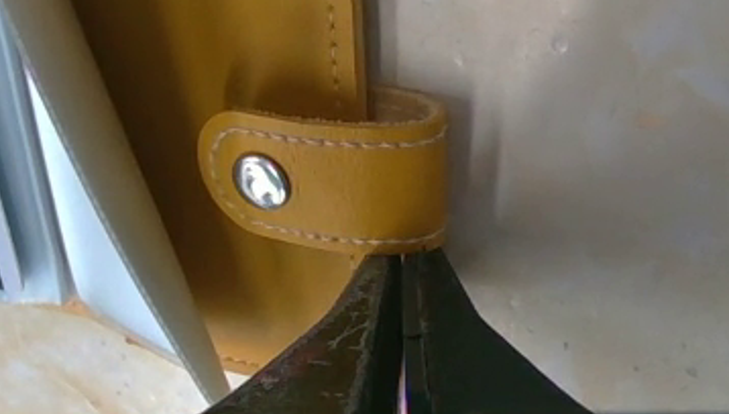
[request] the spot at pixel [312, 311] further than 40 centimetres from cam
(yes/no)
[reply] no
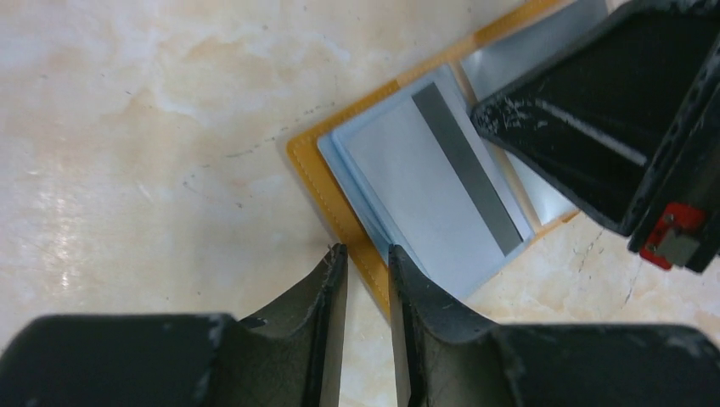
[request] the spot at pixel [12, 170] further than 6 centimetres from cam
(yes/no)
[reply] yes
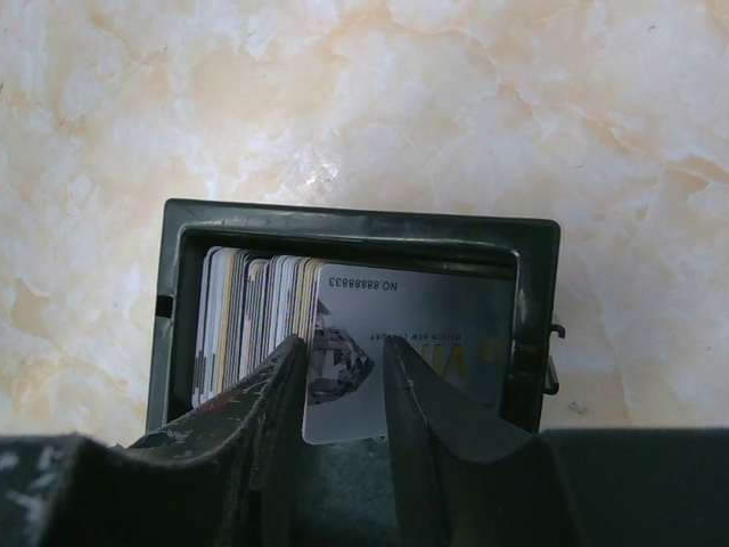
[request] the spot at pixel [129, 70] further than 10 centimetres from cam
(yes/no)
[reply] yes
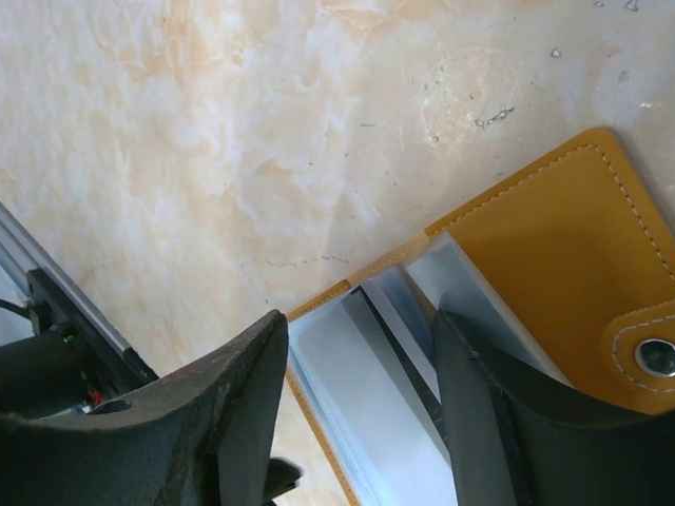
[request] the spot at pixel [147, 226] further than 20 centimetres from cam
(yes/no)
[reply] yes
